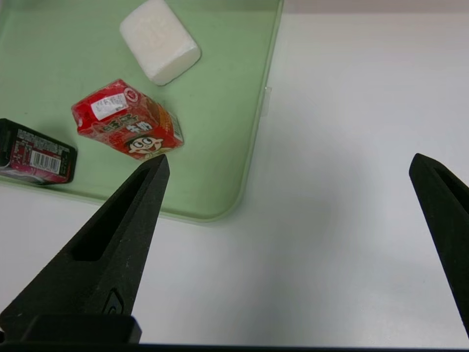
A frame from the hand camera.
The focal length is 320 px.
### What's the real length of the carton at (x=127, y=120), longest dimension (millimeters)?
Around 88 mm long.

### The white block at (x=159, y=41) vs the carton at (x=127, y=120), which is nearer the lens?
It's the carton.

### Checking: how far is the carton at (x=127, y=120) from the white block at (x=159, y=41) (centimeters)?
Roughly 12.0 cm in a straight line.

